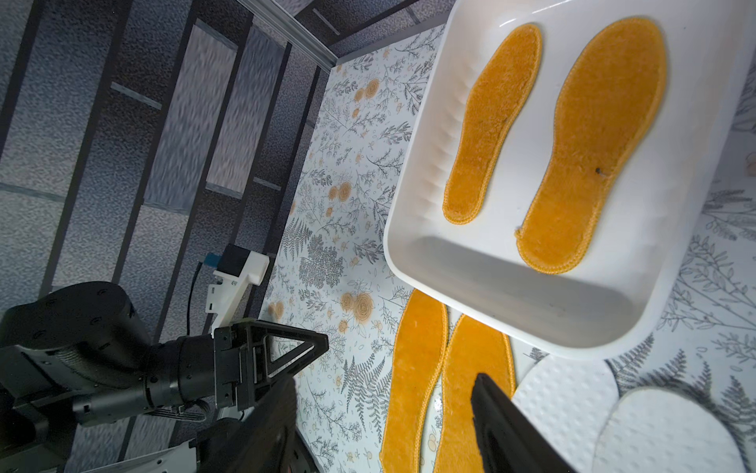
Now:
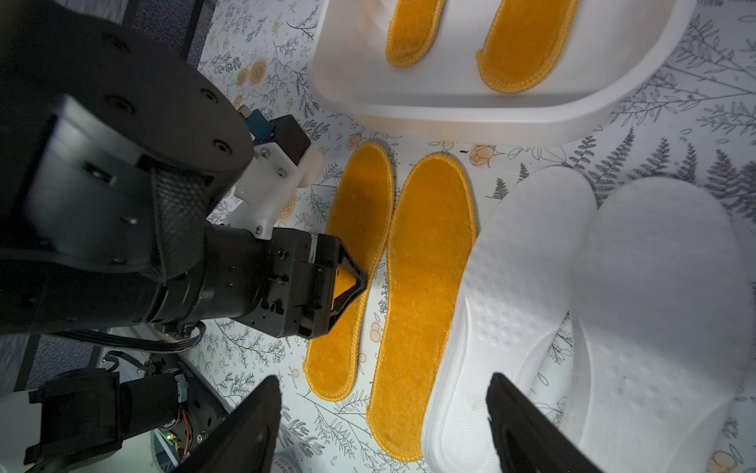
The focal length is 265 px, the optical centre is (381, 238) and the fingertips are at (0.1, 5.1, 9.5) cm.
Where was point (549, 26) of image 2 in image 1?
[574, 228]
